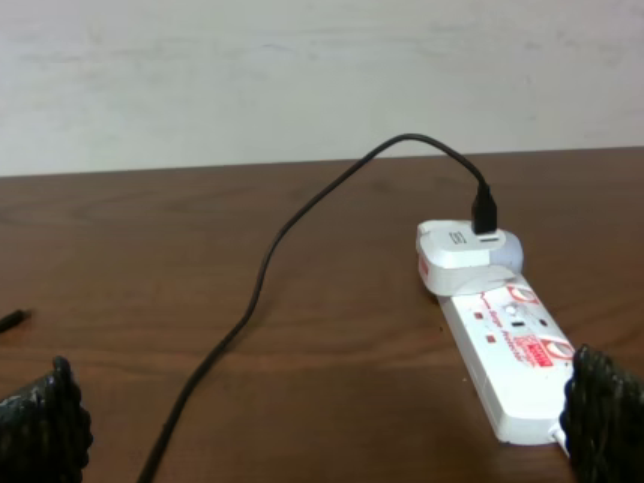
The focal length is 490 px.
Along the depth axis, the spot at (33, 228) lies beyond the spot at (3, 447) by 427 millimetres.
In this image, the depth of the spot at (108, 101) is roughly 566 millimetres.
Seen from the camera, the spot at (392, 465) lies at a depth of 262 millimetres.
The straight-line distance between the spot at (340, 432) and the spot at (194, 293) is 176 millimetres.
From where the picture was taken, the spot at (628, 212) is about 483 millimetres away.
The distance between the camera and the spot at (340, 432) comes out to 281 millimetres.
